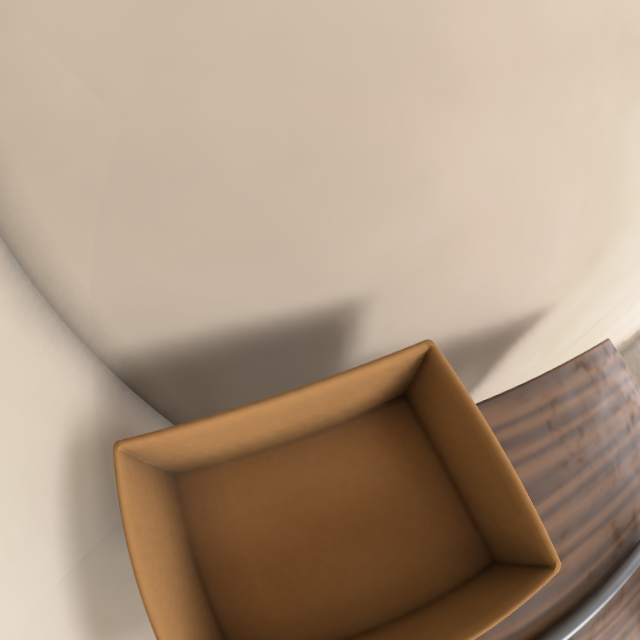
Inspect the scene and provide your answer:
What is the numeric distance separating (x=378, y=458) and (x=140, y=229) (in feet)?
0.75

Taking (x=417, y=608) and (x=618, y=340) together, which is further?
(x=618, y=340)

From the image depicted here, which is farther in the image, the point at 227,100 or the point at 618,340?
the point at 618,340

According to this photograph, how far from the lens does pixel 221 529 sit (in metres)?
0.17

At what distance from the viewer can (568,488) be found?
169 mm

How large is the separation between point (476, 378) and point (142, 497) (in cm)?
55.8

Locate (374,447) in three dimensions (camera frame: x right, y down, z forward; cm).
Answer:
(4.2, 9.9, 21.1)

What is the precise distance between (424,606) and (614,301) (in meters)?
0.79

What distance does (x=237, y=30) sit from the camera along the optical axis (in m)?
0.08

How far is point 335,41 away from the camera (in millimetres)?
93

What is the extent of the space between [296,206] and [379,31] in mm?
111

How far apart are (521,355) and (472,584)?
489 mm

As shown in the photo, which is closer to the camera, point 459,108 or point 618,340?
point 459,108

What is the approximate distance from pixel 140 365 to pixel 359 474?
0.22 m

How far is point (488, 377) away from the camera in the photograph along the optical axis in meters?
0.53

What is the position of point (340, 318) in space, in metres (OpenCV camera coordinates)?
(0.018, -0.001, 0.258)

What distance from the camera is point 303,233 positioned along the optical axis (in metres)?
0.18

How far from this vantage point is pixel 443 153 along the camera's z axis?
0.499 ft

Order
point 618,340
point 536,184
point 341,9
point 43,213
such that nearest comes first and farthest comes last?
point 341,9 → point 43,213 → point 536,184 → point 618,340

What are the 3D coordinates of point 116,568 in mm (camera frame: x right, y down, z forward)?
(-165, 202, 135)

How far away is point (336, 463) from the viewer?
0.20 m

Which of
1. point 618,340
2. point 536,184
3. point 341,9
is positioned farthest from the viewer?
point 618,340

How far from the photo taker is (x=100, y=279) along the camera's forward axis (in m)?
0.16
